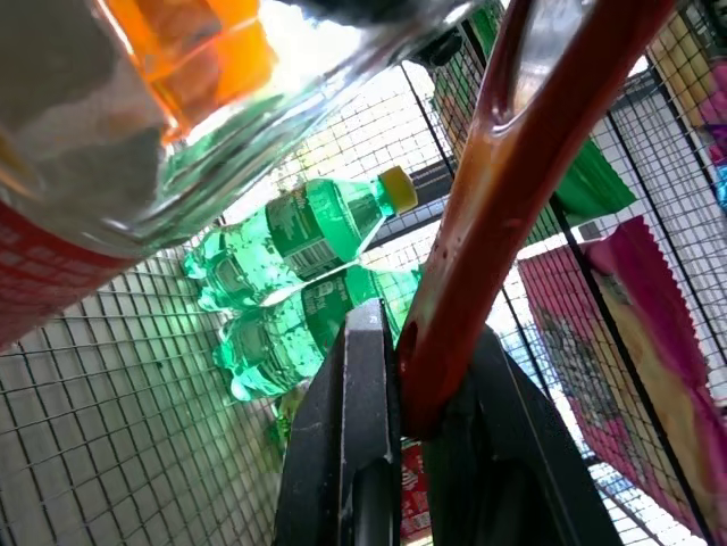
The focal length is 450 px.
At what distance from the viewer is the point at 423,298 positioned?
2.82 inches

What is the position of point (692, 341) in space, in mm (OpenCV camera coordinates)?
(125, 27, 167)

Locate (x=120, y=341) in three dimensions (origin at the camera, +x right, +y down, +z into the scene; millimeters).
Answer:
(-118, 35, 222)

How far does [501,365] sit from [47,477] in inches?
6.19

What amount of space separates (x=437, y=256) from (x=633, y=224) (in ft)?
0.45

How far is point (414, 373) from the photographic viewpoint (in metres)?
0.07

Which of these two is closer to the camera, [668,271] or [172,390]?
[668,271]

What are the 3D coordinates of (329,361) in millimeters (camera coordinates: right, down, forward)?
(-5, 15, 76)

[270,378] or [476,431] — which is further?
[270,378]

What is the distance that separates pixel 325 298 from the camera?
0.30 meters

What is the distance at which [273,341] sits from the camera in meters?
0.31

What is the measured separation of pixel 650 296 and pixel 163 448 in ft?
0.74

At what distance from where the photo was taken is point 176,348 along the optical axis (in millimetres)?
274

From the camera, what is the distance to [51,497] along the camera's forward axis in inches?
5.78

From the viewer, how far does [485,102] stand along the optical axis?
0.228ft

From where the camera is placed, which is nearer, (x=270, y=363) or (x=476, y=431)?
(x=476, y=431)

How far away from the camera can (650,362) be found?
0.592 ft

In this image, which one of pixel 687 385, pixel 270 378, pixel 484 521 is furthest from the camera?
pixel 270 378

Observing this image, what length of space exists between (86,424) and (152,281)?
12.1 centimetres

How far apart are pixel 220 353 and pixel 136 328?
0.256ft

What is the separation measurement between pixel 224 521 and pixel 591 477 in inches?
9.11

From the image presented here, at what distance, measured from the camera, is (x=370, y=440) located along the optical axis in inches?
2.40

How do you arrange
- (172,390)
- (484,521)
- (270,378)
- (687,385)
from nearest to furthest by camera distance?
(484,521) < (687,385) < (172,390) < (270,378)
